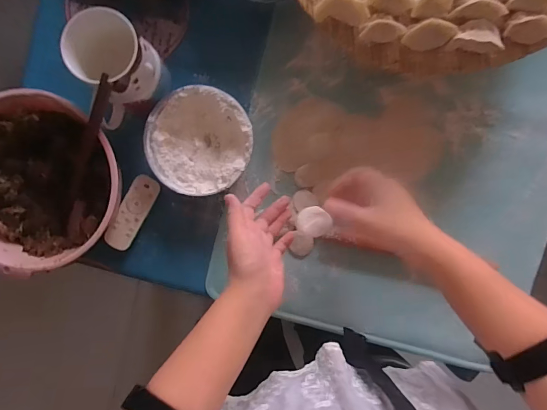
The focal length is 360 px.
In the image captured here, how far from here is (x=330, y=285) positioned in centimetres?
52.9

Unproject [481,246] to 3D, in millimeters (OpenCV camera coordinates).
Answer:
(290, 58, 510)

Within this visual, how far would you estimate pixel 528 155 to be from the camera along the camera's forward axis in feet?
1.707

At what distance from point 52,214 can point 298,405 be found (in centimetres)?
39.8

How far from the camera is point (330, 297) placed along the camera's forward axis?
0.529 metres

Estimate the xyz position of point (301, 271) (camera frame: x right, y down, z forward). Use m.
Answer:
(0.039, 0.096, 0.519)

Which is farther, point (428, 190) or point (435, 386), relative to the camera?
point (428, 190)

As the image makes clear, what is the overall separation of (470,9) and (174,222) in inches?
17.21

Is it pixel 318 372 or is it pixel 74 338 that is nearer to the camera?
pixel 318 372

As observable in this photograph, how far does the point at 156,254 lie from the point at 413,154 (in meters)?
0.389

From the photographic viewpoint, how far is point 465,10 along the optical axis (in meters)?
0.395

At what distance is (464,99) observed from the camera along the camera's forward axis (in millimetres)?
519

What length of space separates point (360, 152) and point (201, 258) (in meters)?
0.271

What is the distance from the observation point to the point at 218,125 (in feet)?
1.678

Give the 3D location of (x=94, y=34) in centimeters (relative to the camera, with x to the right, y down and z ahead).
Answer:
(-21.0, -19.9, 43.2)

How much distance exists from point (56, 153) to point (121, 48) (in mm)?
158

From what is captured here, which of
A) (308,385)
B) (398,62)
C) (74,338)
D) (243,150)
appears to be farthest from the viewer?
(74,338)

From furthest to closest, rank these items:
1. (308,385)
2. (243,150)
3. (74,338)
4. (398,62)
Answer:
1. (74,338)
2. (243,150)
3. (398,62)
4. (308,385)

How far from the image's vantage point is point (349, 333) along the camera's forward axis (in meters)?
0.445

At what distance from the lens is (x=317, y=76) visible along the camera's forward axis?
530 millimetres

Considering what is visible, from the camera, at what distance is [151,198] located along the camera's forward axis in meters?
0.505

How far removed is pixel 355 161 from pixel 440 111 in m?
0.139

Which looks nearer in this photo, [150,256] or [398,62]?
[398,62]
